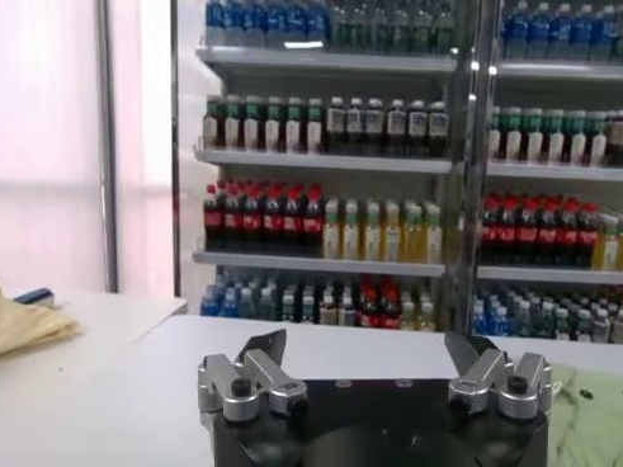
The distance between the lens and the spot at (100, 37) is 2.10 m.
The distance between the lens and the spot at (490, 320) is 1.45 m.
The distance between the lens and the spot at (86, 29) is 2.10 m.
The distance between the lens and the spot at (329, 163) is 1.43 m.
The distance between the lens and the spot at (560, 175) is 1.36 m.
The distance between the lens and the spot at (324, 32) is 1.46 m.
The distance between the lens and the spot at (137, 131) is 2.24 m.
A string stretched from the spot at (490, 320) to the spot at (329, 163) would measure 0.80 m.
